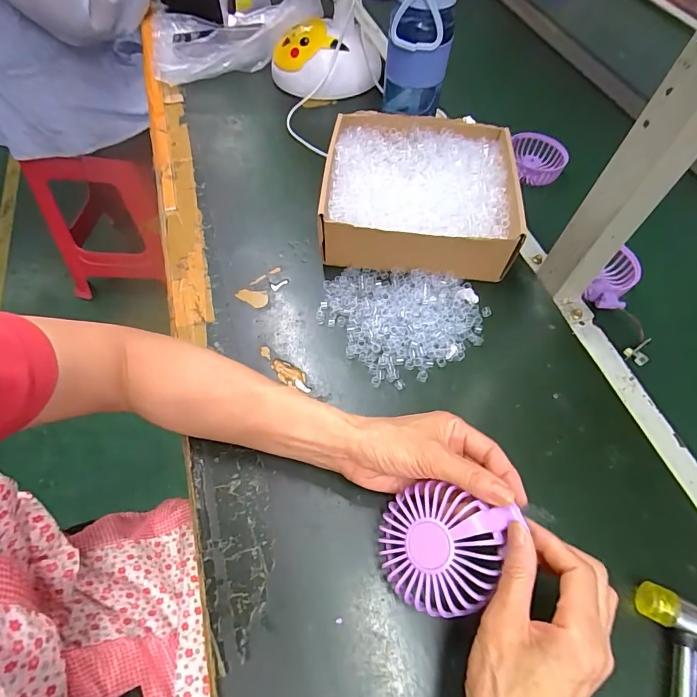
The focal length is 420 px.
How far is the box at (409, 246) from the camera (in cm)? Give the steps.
Edge pixels: (318, 204), (523, 204)
Real size ≈ 24.6 cm
Size in pixels = 523 - 318 = 205 px
Depth = focal length * real size / size in pixels = 420 * 24.6 / 205 = 50.4 cm
